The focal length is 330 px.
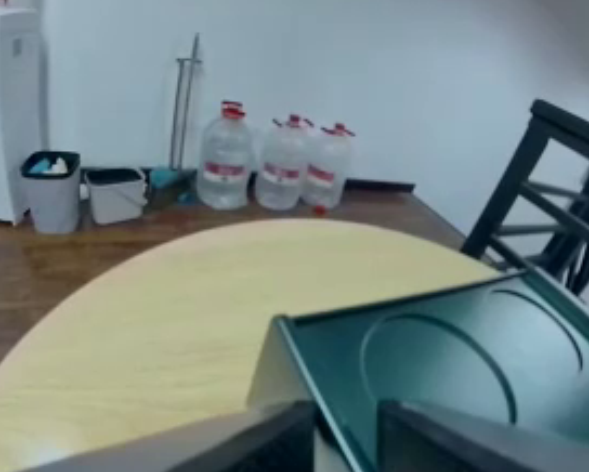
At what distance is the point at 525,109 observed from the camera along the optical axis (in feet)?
8.17

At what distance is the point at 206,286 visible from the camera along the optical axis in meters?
0.26

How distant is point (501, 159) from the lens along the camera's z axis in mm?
2747

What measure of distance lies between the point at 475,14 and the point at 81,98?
2337mm

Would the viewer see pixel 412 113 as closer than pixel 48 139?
No

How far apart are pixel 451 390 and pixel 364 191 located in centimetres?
231.5

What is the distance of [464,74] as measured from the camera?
200.8 centimetres

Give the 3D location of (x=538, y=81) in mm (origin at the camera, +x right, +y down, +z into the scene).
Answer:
(2182, -1463, 2339)

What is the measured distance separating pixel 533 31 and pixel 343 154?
2038mm

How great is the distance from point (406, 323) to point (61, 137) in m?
1.70

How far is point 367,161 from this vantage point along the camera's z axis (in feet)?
7.13

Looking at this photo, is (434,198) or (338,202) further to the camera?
(434,198)

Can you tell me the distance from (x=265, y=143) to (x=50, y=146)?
1.04 metres

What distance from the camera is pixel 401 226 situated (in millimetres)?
2095

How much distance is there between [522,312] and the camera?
0.19m

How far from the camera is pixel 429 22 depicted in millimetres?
1681

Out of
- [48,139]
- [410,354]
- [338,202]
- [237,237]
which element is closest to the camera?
[410,354]

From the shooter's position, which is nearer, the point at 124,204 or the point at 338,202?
the point at 124,204

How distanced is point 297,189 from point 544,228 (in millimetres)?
1266

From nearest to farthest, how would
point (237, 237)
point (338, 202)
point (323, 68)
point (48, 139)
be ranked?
point (237, 237), point (48, 139), point (323, 68), point (338, 202)

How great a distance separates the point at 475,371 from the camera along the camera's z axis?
0.14 meters

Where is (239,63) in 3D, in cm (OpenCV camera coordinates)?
(-27.8, -83.1, 148.2)

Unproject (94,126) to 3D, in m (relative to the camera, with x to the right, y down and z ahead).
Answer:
(-0.926, -0.503, 1.369)
